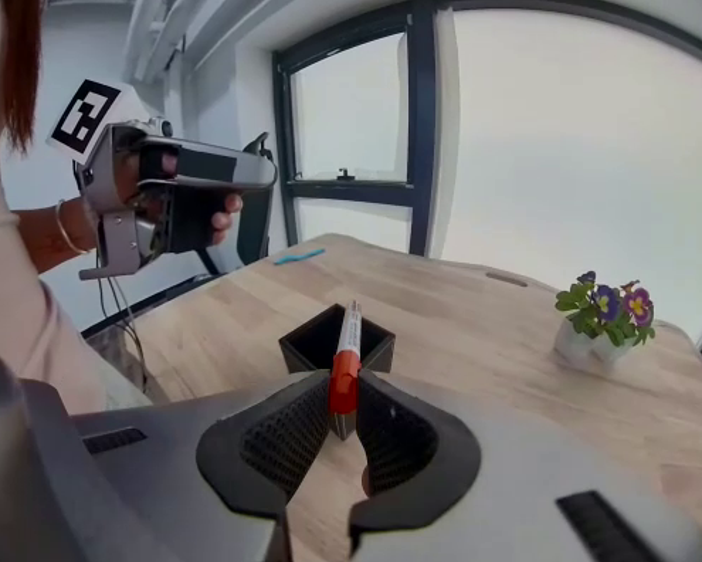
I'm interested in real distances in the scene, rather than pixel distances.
How far would I have to move to get from the point at <182, 237> to the point at <186, 132> in a straight line? 1860 mm.
From the point at <451, 344>, how far is the point at <484, 127>? 839 mm.
Estimate how far from the lens the point at <182, 237> is. 162 mm.
Give me the depth of the point at <451, 344>. 348 mm.
So is the point at <413, 109> further from the camera than 370 mm, would you say? True or false? True.
What's the depth of the point at <175, 399> in this frame? 244 mm.
I want to know how far the point at <454, 156> is from the camera. 759 mm.
Find the distance between the point at <413, 109> and the point at <175, 399>. 1085 mm.
